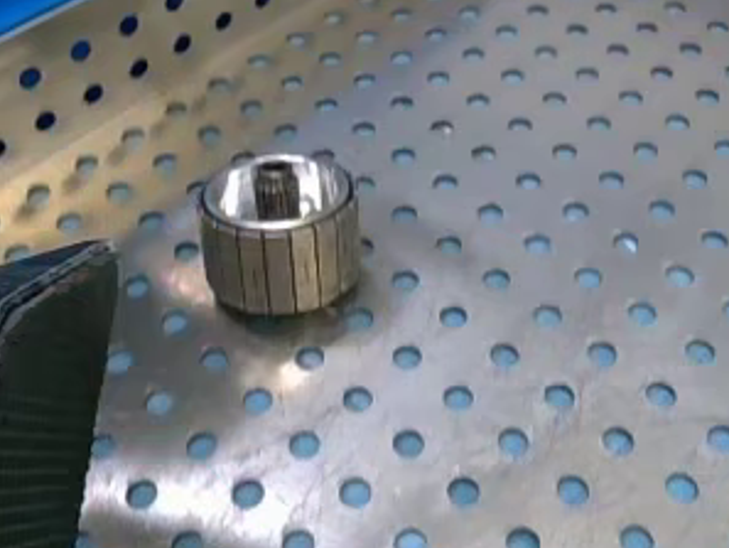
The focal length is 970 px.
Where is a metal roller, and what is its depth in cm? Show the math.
Pixel: (278, 215)
Opposite edges: (274, 155), (286, 314)
Apparent span = √((286 − 274)² + (314 − 155)²) = 159 px
True span ≈ 3.5 cm
Distance from the camera = focal length × true span ÷ apparent span = 970 × 3.5 ÷ 159 = 21.4 cm
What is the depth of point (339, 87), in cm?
27.4
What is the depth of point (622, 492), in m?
0.184
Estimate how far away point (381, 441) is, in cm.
19.5
